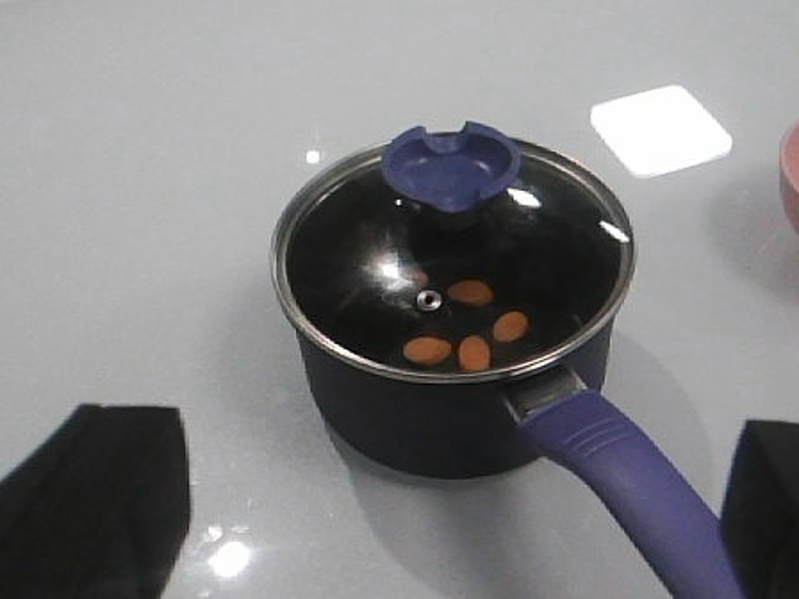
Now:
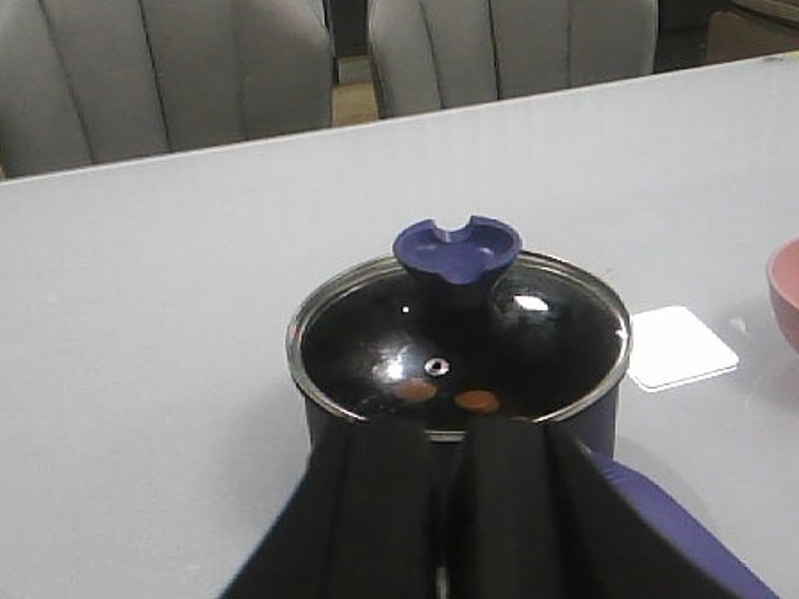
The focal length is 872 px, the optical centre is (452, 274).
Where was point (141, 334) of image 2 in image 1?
[123, 207]
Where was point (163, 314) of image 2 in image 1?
[144, 183]
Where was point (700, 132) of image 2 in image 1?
out of view
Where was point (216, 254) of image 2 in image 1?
[195, 107]
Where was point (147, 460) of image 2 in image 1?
[140, 356]
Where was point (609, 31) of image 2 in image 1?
out of view
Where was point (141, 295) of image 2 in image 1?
[119, 159]
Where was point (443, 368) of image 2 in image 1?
[436, 296]
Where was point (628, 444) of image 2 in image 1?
[624, 340]
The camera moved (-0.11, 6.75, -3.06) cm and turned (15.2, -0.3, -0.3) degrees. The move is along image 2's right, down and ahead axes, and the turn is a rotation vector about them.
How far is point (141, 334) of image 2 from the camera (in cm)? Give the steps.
In image 1: (123, 207)
Lens distortion: small
Corrected for the turn = (123, 207) rotated by (-15.2, 0.3, 0.3) degrees = (123, 439)
Disparity in y = 439 − 334 = 105 px
Pixels from centre = 439 − 274 = 165 px
Depth = (focal length × move down − pixels from centre × move ahead) / disparity = (872 × 6.75 − 165 × (-3.06)) / 105 = (5886 − (-504.9)) / 105 = 6390.9 / 105 = 60.9 cm
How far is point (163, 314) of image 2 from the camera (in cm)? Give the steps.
In image 1: (144, 183)
Lens distortion: small
Corrected for the turn = (144, 183) rotated by (-15.2, 0.3, 0.3) degrees = (147, 414)
Disparity in y = 414 − 314 = 100 px
Pixels from centre = 414 − 274 = 140 px
Depth = (focal length × move down − pixels from centre × move ahead) / disparity = (872 × 6.75 − 140 × (-3.06)) / 100 = (5886 − (-428.4)) / 100 = 6314.4 / 100 = 63.1 cm
